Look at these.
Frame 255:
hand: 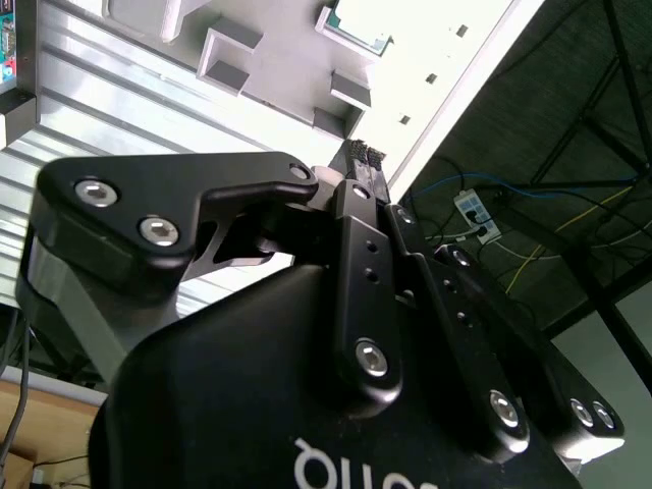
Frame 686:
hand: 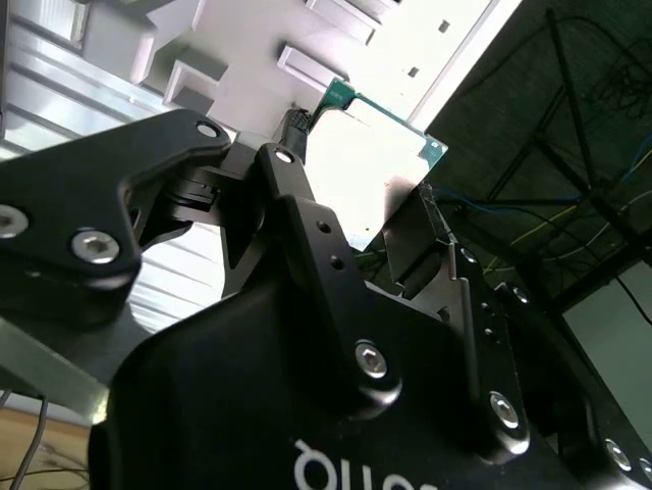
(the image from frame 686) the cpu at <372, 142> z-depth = 5 in.
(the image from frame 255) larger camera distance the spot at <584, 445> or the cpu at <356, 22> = The cpu at <356, 22>.
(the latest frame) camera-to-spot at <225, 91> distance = 13 in.
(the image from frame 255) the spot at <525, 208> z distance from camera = 52 in.
